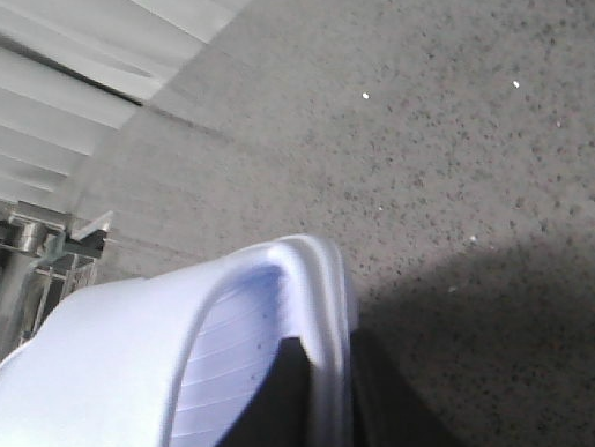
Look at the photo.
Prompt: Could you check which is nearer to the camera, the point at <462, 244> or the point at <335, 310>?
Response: point at <335, 310>

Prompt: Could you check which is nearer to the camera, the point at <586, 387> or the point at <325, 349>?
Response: point at <325, 349>

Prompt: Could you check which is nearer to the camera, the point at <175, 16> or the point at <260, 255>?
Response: point at <260, 255>

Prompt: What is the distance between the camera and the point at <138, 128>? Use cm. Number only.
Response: 89

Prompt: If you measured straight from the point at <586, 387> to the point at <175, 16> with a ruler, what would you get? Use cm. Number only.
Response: 62

